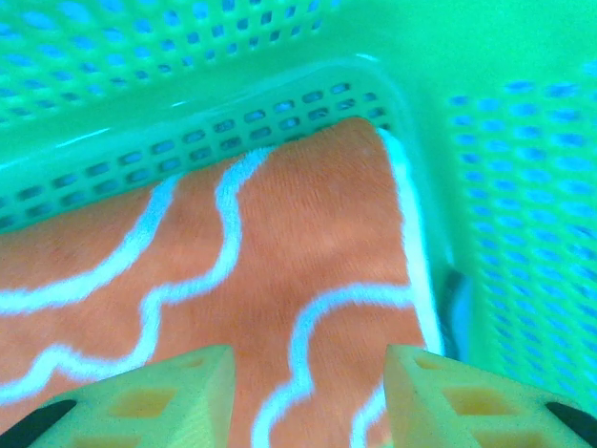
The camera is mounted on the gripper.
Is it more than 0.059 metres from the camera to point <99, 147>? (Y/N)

Y

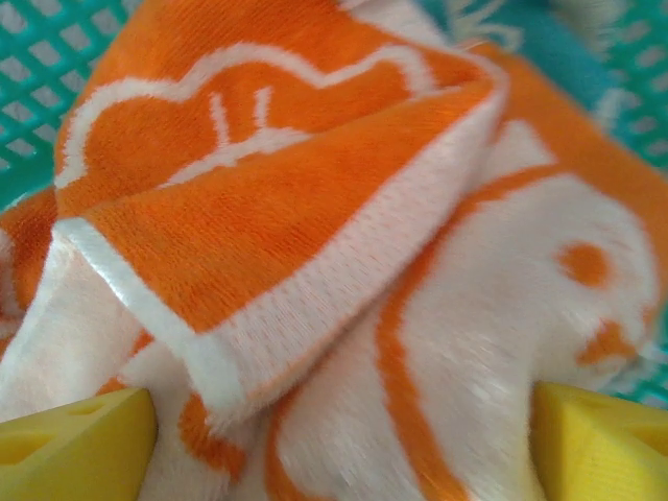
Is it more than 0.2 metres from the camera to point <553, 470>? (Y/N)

N

